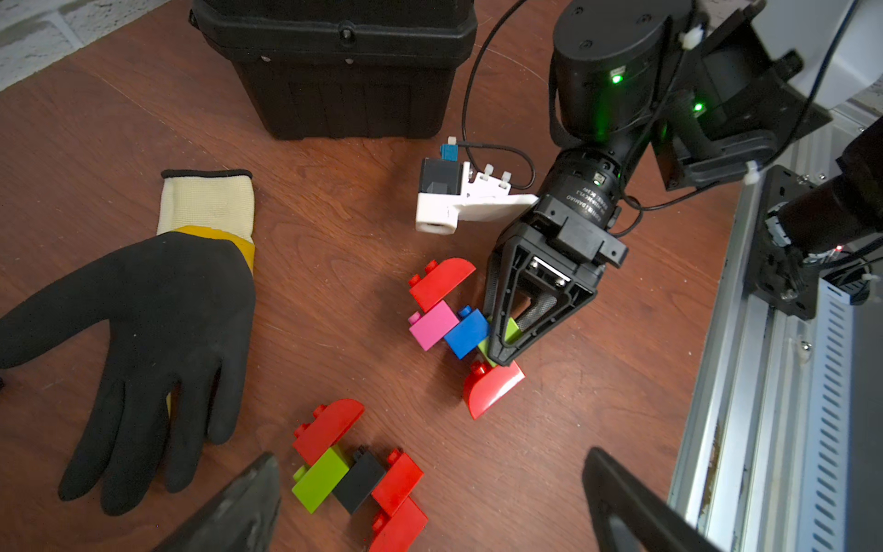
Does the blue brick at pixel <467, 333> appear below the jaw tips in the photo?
Nope.
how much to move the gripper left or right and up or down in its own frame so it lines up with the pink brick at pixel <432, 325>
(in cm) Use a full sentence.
The alignment correction needed for the pink brick at pixel <432, 325> in the gripper's own frame is 0.2 cm left and 3.7 cm down.
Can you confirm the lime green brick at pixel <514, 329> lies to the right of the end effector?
yep
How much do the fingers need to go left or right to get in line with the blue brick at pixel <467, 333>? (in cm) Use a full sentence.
The lateral offset of the blue brick at pixel <467, 333> from the gripper fingertips is 2.3 cm right.
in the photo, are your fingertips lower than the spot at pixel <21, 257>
Yep.
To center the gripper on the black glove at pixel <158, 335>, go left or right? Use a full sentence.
With the gripper as reference, the black glove at pixel <158, 335> sits to the left.
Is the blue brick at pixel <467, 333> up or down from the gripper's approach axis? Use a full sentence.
In the tool frame, the vertical direction toward the blue brick at pixel <467, 333> is down.
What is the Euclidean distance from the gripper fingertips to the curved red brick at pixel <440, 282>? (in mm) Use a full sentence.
The Euclidean distance from the gripper fingertips to the curved red brick at pixel <440, 282> is 141 mm.
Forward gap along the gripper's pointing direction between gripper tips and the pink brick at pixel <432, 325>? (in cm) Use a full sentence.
The forward distance from the fingertips along the gripper's axis to the pink brick at pixel <432, 325> is 12.2 cm.
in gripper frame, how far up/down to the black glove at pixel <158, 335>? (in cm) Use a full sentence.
The TCP, moving up or down in the end effector's frame to center on the black glove at pixel <158, 335>, needs to go 4.9 cm down.
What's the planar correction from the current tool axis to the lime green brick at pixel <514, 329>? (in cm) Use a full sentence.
In the gripper's frame, pointing the fingers straight at the lime green brick at pixel <514, 329> calls for a shift of 5.6 cm right and 3.8 cm down.
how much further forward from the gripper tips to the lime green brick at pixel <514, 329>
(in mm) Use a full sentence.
The remaining forward travel before the fingers are even with the lime green brick at pixel <514, 329> is 119 mm.
